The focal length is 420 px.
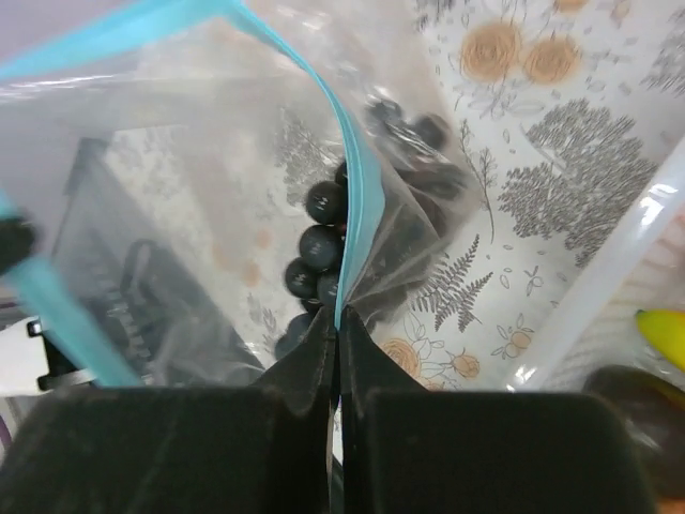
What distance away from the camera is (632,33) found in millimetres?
242

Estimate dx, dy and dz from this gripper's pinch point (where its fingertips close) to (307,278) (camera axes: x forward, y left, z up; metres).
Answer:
(0.027, 0.013, 0.012)

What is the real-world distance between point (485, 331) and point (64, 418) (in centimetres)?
29.6

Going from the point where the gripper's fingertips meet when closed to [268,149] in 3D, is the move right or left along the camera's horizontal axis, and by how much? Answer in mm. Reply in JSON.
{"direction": "left", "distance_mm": 70}

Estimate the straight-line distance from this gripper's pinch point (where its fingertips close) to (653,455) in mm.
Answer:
173

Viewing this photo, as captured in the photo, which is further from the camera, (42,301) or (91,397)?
(42,301)

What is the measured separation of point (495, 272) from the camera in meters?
0.292

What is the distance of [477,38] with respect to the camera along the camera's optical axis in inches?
11.37

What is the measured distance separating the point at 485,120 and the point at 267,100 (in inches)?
8.18

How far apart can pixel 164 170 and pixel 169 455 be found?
50.7 cm

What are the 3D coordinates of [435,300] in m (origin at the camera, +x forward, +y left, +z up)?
(0.318, -0.070, -0.029)

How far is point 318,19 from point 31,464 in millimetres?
395

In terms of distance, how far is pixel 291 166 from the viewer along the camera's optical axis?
0.386 m

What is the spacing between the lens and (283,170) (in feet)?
1.285

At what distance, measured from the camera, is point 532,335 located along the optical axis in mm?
281

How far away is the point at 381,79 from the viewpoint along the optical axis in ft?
1.084

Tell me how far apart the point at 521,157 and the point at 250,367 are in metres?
0.315

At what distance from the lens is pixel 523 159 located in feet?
0.911

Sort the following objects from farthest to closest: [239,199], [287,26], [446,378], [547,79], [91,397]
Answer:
[239,199] > [287,26] > [446,378] > [547,79] > [91,397]

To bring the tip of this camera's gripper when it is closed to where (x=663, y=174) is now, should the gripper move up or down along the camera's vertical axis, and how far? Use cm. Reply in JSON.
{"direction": "up", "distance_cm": 5.2}

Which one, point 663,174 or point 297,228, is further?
point 297,228

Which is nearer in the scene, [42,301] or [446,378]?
[42,301]

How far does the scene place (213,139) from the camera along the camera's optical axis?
0.436m

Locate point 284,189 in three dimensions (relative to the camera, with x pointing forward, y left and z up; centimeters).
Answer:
(39.2, 5.5, 6.8)

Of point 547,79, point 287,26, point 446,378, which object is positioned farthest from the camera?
point 287,26

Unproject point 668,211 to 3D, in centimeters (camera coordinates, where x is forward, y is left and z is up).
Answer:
(15.5, -12.1, 1.9)

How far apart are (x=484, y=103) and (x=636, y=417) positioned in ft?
0.687
